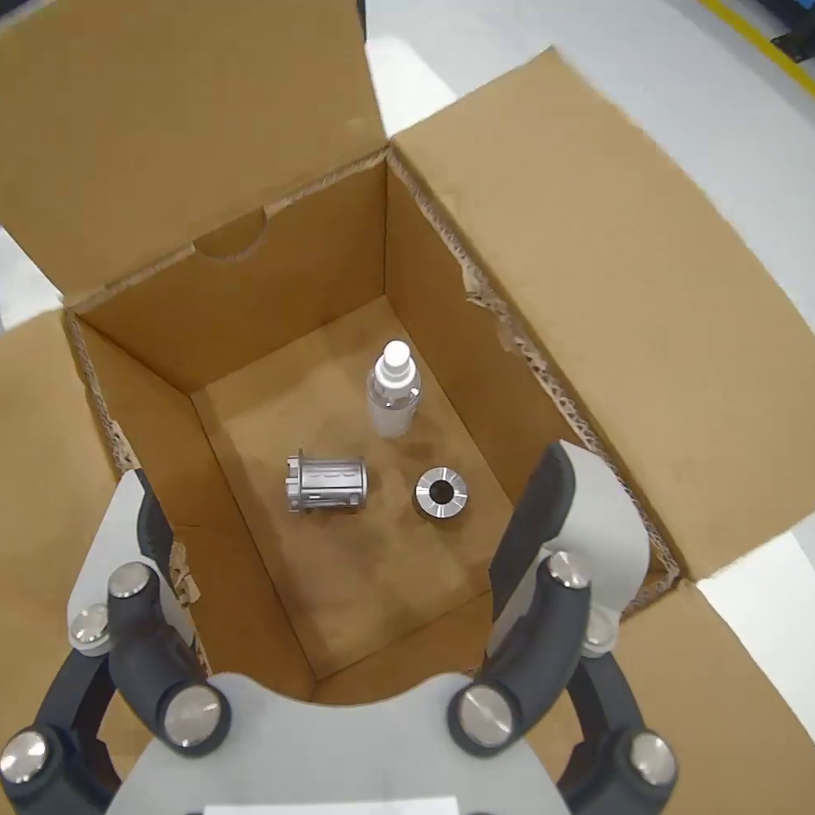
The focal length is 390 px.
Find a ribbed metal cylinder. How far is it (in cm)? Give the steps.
Pixel: (328, 484)
Opposite edges: (285, 482), (367, 482)
Span in pixels = 367 - 285 = 82 px
Physical span ~ 6.4 cm
Distance = focal length * physical span / span in pixels = 390 * 6.4 / 82 = 30.4 cm
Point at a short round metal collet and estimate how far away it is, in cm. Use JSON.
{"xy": [440, 492], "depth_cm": 31.3}
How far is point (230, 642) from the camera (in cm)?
22.0
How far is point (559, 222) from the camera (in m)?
0.22
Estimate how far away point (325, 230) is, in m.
0.28
